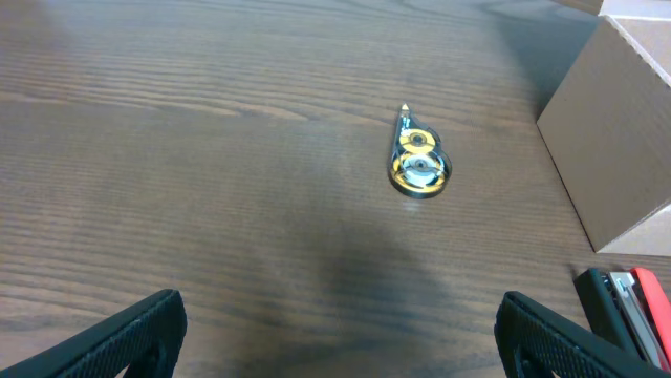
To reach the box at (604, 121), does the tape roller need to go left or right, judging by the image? Right.
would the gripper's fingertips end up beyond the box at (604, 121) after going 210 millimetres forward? Yes.
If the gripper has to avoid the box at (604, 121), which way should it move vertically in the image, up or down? Down.
